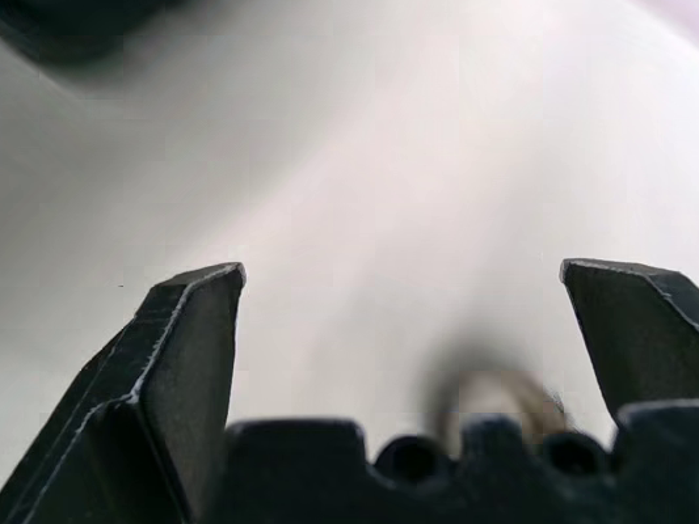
| point (x=167, y=318) depth | 6.9cm. |
| deeper object, point (x=620, y=393) vs point (x=15, y=49) | Point (x=15, y=49). |
| straight-line distance point (x=167, y=318) to point (x=513, y=429) | 4.5cm. |
| point (x=620, y=393) distance from point (x=649, y=341) | 1.5cm. |
| point (x=21, y=484) or point (x=649, y=341) nearer camera | Point (x=21, y=484). |
| sensor-to-point (x=513, y=429) distance | 5.5cm. |
| point (x=685, y=353) distance to camera | 6.6cm. |
